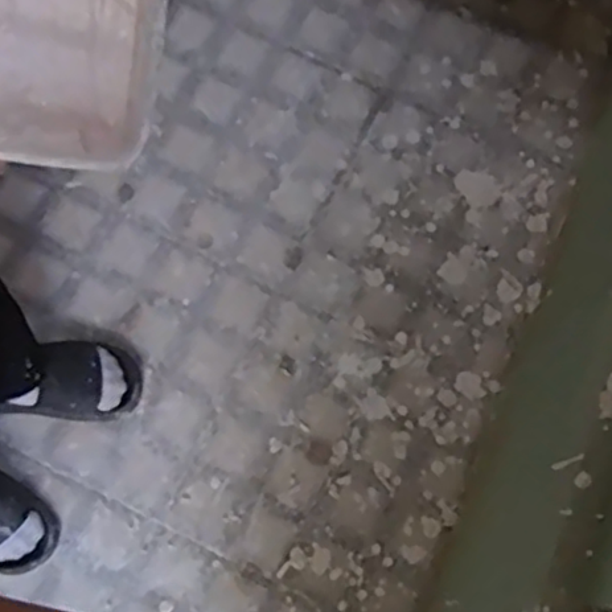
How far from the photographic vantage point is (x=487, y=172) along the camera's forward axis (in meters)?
1.390

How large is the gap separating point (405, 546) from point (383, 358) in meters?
0.288

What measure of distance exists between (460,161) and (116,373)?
65.9cm

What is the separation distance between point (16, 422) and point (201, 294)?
345mm

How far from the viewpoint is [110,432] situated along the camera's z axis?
1234 mm

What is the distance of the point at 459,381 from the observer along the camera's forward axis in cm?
128.0

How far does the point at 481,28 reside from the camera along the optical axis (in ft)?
4.785

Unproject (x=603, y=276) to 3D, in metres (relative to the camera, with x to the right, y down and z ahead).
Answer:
(0.452, -0.041, 1.273)

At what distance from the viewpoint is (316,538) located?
120.4cm

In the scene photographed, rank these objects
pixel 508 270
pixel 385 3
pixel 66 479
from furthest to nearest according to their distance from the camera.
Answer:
pixel 385 3
pixel 508 270
pixel 66 479

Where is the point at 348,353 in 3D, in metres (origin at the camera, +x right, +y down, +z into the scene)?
(0.065, 0.077, 1.291)

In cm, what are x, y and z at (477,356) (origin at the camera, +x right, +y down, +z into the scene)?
(26.7, 8.1, 129.1)

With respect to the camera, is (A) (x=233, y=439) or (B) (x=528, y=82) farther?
(B) (x=528, y=82)

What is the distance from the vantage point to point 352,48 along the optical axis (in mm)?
1436

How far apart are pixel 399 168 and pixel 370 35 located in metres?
0.245

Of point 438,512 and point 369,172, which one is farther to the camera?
point 369,172

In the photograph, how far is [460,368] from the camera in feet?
4.217

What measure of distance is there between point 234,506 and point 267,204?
0.486 metres

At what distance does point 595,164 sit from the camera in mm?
1382

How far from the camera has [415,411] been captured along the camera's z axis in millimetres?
1268

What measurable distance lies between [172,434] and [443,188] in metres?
0.596

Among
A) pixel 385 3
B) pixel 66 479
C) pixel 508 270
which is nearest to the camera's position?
pixel 66 479
